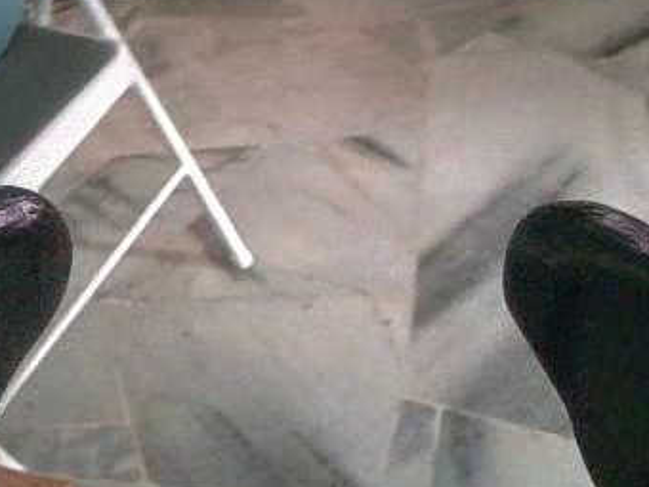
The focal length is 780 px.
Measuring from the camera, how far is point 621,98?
3.929 feet

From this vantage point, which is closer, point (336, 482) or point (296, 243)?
point (336, 482)

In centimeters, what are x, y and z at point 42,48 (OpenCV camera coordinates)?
(-30.6, -21.1, 80.1)

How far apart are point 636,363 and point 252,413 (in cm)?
88.0

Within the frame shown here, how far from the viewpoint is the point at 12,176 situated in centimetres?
69.0

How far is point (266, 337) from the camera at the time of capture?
0.997m

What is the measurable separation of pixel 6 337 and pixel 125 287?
102.5 cm

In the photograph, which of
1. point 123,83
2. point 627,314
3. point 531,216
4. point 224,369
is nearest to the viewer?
point 627,314

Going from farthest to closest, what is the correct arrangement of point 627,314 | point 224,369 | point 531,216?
point 224,369, point 531,216, point 627,314

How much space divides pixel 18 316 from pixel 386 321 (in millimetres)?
913

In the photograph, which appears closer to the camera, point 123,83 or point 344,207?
point 123,83

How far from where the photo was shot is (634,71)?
123.2 cm

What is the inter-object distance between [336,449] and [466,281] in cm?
27.4

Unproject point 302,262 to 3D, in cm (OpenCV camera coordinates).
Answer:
(-3.3, 2.6, 106.9)

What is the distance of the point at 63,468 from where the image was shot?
909 millimetres

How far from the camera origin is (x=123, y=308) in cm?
105.5

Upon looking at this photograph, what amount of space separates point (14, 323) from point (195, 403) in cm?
88.7

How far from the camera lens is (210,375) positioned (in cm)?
97.1

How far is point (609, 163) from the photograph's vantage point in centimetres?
111.4

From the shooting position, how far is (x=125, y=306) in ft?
3.470

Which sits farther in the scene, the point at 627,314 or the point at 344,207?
the point at 344,207

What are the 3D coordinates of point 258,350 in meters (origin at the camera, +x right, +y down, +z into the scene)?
(-0.085, 0.134, 0.986)

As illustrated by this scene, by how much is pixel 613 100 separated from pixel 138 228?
738 mm
